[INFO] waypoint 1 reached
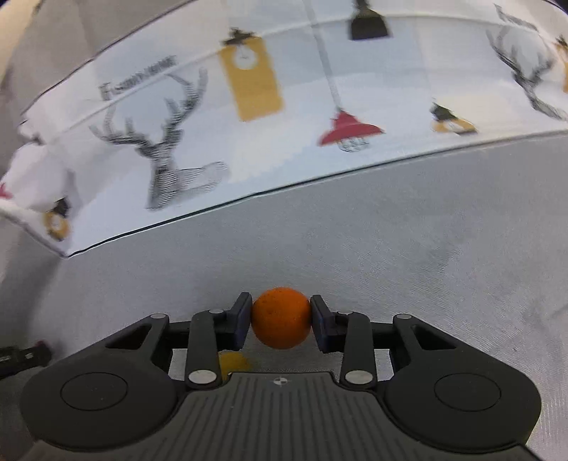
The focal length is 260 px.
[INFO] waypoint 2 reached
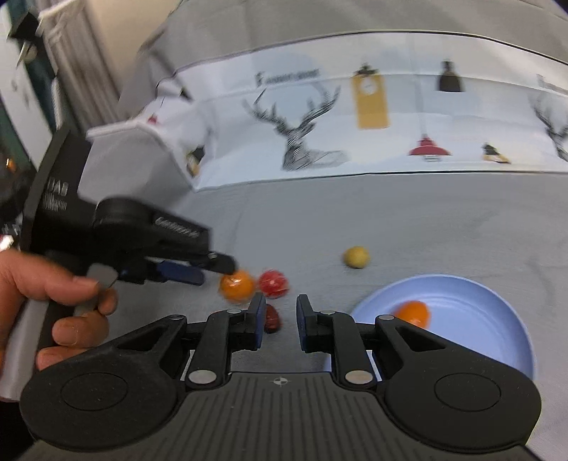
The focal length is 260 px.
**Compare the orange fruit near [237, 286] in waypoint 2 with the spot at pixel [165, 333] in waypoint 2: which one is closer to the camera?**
spot at pixel [165, 333] in waypoint 2

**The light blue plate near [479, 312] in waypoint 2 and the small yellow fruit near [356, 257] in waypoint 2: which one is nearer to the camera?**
light blue plate

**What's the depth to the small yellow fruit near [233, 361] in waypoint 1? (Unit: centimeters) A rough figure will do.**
18

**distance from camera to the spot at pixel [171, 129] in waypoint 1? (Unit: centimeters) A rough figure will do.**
34

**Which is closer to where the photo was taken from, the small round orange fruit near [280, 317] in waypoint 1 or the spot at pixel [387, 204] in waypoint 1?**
small round orange fruit near [280, 317] in waypoint 1

